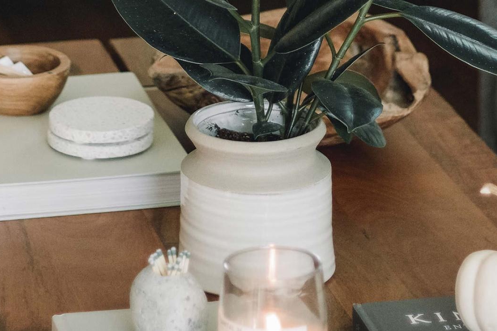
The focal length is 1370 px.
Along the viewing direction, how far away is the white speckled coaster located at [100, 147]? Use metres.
about 1.38 m
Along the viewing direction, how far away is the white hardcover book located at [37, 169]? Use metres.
about 1.35 m
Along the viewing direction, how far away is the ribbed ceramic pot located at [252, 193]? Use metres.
about 1.16 m
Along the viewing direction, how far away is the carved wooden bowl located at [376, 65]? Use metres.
about 1.55 m
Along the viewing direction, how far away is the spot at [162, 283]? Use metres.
about 1.07 m
